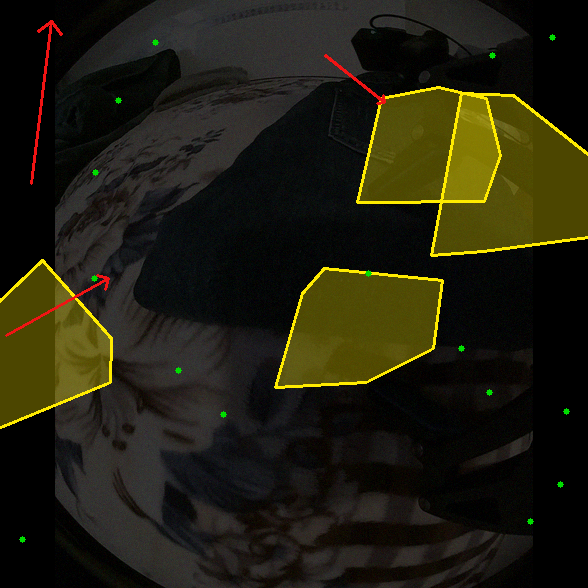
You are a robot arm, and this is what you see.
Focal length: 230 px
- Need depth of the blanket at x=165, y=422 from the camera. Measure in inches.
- I'd estimate 3.0 inches.
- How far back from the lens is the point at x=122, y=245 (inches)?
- Looks like 5.0 inches.
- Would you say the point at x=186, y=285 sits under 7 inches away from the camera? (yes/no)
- yes
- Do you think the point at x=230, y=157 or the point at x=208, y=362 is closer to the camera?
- The point at x=208, y=362, I think.
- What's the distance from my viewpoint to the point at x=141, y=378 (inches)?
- The depth is 3.3 inches.
